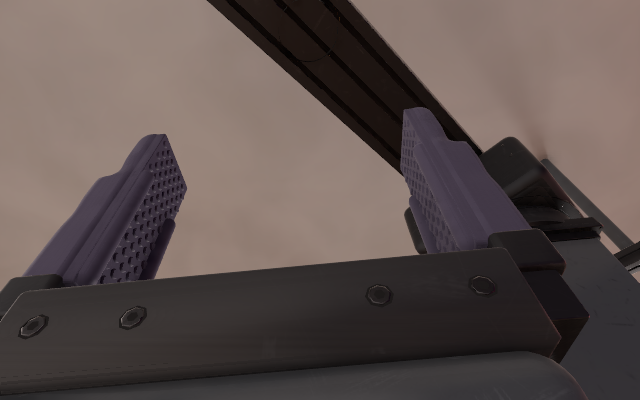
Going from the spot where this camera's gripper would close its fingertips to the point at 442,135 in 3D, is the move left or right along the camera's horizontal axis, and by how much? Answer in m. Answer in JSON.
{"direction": "right", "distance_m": 0.055}

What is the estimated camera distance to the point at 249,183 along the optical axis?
3.803 feet

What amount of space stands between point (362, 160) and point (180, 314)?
42.61 inches

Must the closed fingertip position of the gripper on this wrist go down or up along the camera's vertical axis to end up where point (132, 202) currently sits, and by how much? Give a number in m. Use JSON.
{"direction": "down", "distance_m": 0.022}

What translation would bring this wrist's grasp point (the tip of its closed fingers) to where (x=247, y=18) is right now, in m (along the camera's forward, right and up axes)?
(0.307, -0.080, 0.211)

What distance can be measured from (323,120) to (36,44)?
0.736m

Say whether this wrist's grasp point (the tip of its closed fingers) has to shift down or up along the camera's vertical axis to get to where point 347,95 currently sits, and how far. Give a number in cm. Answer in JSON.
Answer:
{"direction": "up", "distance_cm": 13.2}

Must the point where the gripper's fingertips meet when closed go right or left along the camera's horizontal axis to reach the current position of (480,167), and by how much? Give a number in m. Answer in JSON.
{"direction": "right", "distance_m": 0.060}

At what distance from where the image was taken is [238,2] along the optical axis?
442mm

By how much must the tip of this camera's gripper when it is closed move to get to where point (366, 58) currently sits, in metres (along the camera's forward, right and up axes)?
(0.339, 0.077, 0.173)

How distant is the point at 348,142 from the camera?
108.2 centimetres

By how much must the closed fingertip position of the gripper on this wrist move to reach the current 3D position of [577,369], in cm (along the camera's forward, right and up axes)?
(20.3, 26.8, -18.9)

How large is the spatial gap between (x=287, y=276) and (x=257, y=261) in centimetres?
136.1

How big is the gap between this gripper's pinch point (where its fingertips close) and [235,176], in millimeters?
1023

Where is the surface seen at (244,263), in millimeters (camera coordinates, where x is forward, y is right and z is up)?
(1393, -294, -247)

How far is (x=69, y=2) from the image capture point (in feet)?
2.703

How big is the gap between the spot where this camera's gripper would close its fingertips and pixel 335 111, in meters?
0.403

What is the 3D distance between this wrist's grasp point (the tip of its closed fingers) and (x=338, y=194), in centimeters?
105.4

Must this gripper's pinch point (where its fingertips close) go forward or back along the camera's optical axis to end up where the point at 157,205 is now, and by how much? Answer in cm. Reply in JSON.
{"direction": "back", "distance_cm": 2.2}

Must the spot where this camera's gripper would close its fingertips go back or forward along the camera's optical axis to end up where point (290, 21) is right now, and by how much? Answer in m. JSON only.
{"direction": "forward", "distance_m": 0.307}
